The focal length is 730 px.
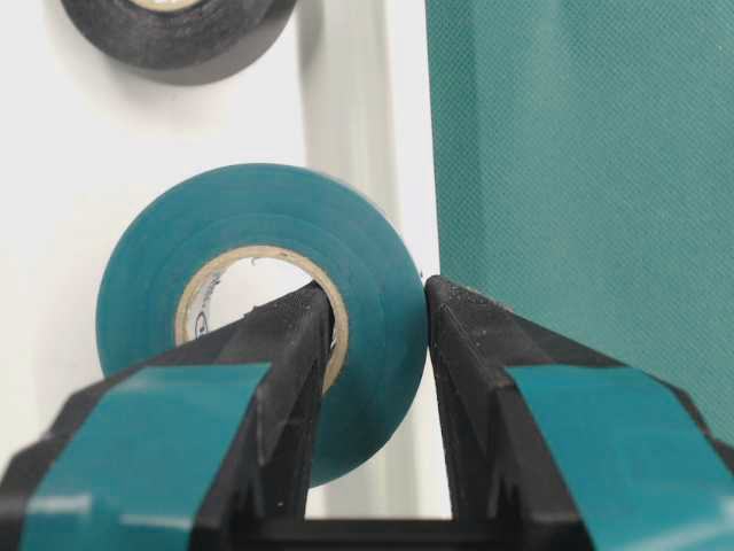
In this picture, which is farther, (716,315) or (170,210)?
(716,315)

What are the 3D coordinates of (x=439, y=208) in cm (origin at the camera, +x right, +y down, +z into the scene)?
(2.5, -1.9, 21.9)

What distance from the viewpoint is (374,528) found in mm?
72

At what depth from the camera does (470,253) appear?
219 mm

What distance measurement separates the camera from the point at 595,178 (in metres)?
0.214

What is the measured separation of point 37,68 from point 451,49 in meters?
0.131

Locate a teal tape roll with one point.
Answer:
[259, 299]

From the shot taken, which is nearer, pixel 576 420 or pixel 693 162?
pixel 576 420

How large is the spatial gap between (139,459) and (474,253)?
0.160 meters

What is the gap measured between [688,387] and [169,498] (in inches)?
7.33

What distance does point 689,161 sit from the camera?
0.693 feet

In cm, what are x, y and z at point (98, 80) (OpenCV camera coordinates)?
(-8.1, -6.0, 23.0)

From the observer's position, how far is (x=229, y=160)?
0.225 metres

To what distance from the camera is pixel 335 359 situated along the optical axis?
0.154 metres

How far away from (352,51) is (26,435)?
158 mm

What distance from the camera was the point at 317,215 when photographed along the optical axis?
151 millimetres

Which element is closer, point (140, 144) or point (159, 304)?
point (159, 304)

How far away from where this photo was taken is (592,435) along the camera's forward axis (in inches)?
2.90
